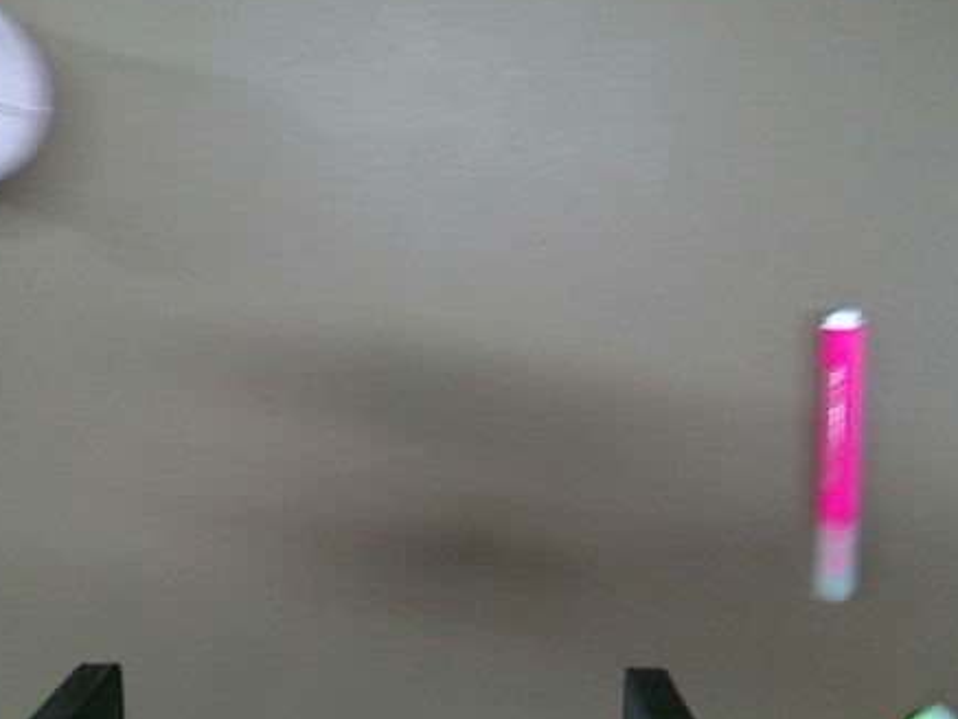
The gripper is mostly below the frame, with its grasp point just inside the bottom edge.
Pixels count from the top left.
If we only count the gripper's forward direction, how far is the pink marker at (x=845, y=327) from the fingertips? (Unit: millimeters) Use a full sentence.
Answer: To be level with the pink marker at (x=845, y=327), the gripper must still advance 216 millimeters.
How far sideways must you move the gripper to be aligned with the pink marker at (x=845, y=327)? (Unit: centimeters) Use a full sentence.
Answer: To line the gripper up with the pink marker at (x=845, y=327), it needs to move 19.3 centimeters right.
